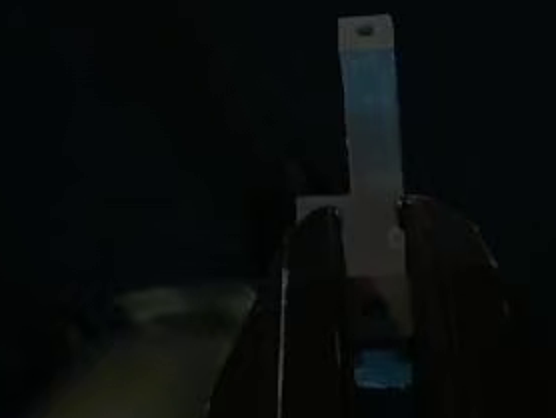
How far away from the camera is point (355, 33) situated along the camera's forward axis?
120 mm

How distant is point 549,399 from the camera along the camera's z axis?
0.244ft

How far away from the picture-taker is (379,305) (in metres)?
0.09

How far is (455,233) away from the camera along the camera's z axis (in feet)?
0.33

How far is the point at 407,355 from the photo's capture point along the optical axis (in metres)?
0.08

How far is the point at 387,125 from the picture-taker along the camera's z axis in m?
0.12

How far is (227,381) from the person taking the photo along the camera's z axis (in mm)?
78
